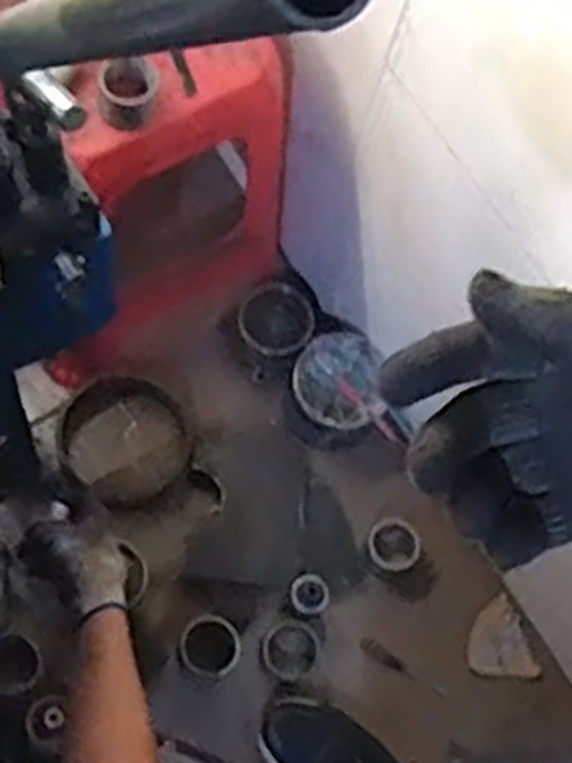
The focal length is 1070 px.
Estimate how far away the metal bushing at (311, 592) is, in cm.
131.2
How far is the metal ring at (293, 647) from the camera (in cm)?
129.6
